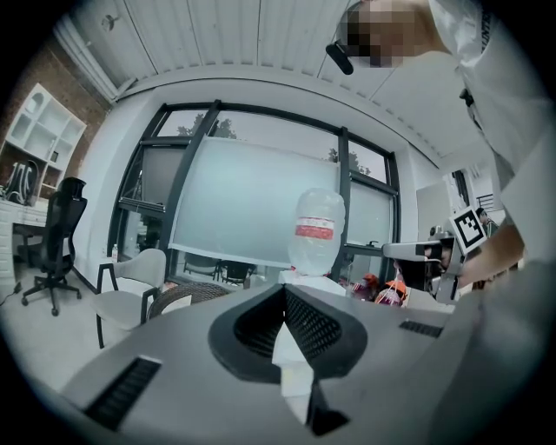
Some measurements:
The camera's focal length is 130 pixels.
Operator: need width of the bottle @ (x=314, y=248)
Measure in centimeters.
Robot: approx. 23.0 cm
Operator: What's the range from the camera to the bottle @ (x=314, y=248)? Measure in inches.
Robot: approx. 23.7 in
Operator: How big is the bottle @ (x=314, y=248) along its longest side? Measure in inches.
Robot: approx. 17.0 in
